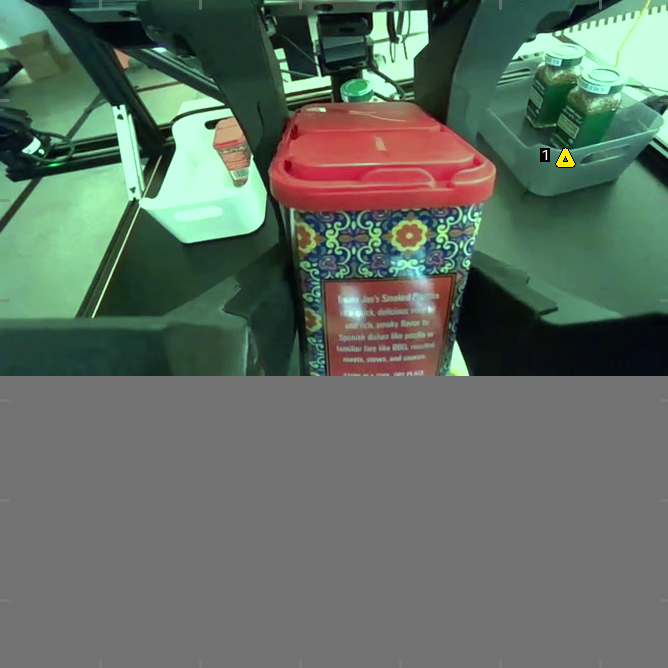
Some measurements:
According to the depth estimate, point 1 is 0.377 metres from the camera.
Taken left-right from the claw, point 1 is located 0.244 metres right.
